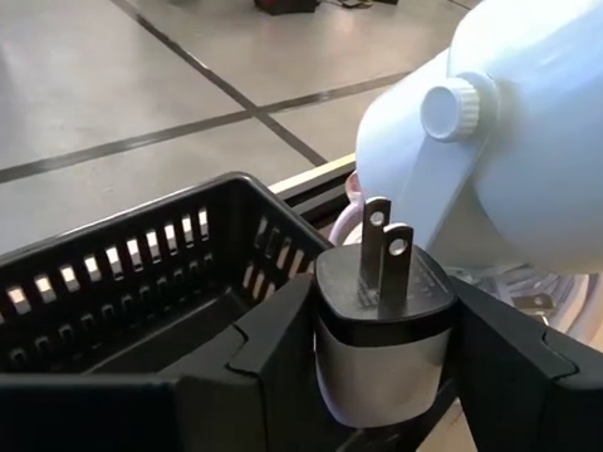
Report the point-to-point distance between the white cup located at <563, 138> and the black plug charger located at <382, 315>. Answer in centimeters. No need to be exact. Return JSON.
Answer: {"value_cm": 7}
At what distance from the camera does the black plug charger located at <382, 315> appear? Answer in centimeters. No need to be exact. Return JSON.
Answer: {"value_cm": 8}
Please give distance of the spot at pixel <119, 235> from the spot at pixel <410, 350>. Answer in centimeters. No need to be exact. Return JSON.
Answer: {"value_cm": 11}
